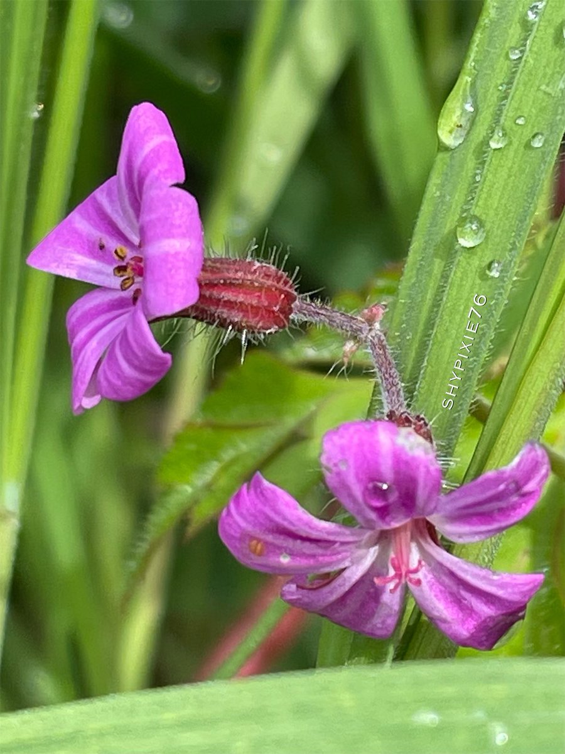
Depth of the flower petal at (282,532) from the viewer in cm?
6.9 cm
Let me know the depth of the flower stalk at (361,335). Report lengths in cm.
7.2 cm
